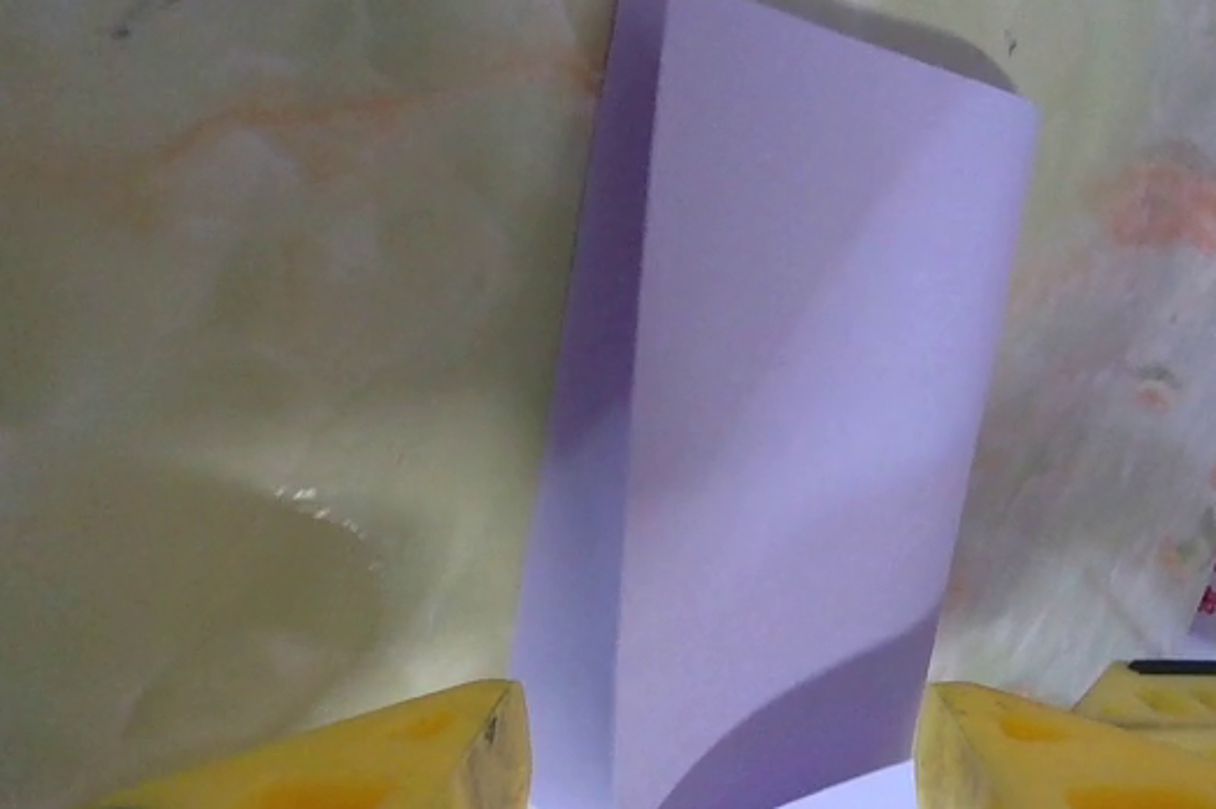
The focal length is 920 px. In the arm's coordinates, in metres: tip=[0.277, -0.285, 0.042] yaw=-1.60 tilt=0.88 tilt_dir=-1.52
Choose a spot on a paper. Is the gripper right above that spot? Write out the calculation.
Paper: at (800, 203)
Where the gripper would land: (600, 594)
Gap right in the image ≈ 0.037 m
Gap up in the image ≈ 0.038 m
Image right, in the arm's axes = (cos(yaw), sin(yaw)) = (cos(-1.60), sin(-1.60)) = (-0.029, -1.000)
Image up, in the arm's axes = (-sin(yaw), cos(yaw)) = (1.000, -0.029)
Move = gap right × image right + gap up × image up = 0.037 × (-0.029, -1.000) + 0.038 × (1.000, -0.029) = (0.037, -0.038) m
New position = tip + move = (0.277, -0.285) + (0.037, -0.038) = (0.314, -0.323) m
Distance to move = √(0.037² + (-0.038)²) = 0.053 m
Lined up (within 0.02 m)? 0.053 ≥ 0.02, so no
